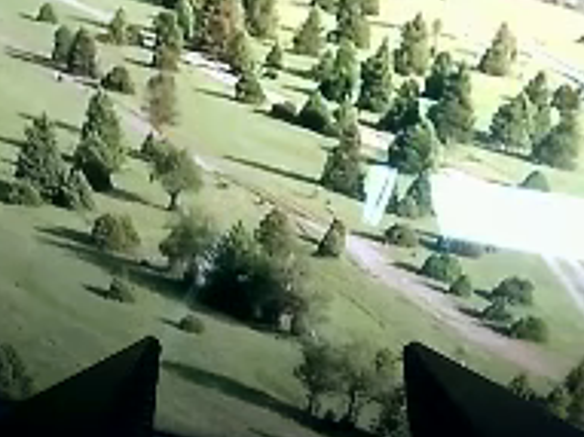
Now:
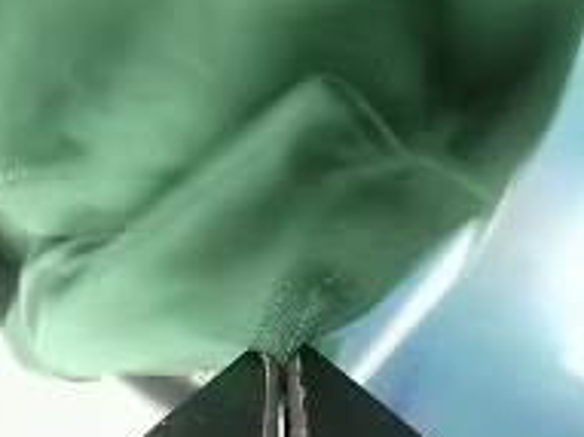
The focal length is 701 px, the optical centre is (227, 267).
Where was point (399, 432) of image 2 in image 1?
on the gripper
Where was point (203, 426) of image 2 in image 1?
on the gripper
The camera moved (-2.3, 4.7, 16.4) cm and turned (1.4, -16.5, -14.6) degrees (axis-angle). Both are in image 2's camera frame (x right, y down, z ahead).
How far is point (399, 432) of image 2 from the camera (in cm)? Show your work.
Same point in image 1: it moves with the camera, so can't triangulate
Estimated depth ≈ 12.0 cm
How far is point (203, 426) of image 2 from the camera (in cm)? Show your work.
Same point in image 1: it moves with the camera, so can't triangulate
Estimated depth ≈ 12.2 cm
